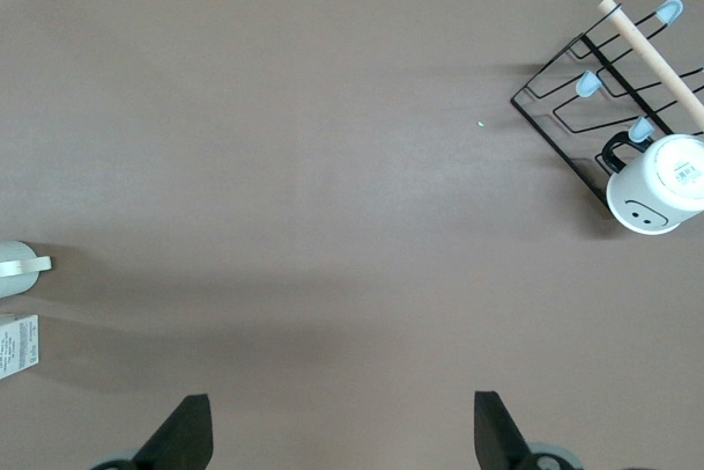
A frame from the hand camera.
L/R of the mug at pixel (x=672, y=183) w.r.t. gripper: Right
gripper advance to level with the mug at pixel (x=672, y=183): 29.9cm
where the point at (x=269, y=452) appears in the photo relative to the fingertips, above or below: Below
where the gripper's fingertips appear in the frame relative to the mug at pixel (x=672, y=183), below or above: Below
